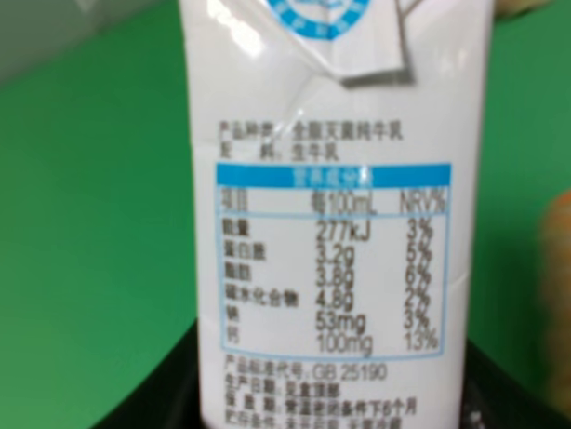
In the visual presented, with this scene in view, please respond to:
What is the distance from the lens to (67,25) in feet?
1.338

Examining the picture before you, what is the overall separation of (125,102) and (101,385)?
0.188 metres

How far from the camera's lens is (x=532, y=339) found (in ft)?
1.064

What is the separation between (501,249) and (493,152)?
0.066 metres

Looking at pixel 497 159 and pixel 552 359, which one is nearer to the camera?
pixel 552 359

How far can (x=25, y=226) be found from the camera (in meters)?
0.366

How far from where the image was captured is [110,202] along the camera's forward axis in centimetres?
36.9

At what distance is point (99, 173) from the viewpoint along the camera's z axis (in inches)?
14.85

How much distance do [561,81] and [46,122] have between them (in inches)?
13.82

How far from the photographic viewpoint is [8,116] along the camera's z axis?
0.396 m

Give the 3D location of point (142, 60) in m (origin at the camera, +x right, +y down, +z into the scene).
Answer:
(-0.102, -0.111, 0.407)

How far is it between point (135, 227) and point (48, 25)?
16.4 cm

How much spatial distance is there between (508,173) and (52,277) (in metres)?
0.292

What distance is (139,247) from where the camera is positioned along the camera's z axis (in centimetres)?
35.7

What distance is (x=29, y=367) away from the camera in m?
0.334

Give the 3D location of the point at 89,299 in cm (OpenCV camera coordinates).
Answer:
(-11.9, 5.1, 34.7)

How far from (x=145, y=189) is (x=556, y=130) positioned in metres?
0.270

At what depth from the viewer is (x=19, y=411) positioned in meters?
0.326

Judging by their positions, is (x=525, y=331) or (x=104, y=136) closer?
(x=525, y=331)

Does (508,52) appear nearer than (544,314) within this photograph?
No

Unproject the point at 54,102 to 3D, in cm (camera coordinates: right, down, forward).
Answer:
(-16.1, -7.8, 39.8)
